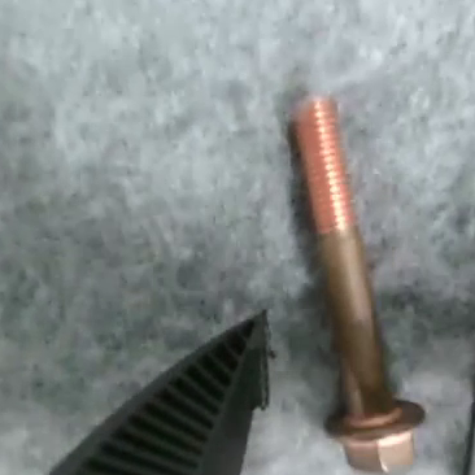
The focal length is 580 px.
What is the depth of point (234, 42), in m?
0.12
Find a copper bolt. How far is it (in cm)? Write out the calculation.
Location: (343, 287)
Edges: (290, 126), (389, 469)
Apparent size = √((389 - 290)² + (469 - 126)²) = 357 px
True size ≈ 7.1 cm
Distance = focal length · true size / apparent size = 580 · 7.1 / 357 = 11.5 cm
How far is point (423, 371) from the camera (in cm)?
12.4
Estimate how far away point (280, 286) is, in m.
0.12
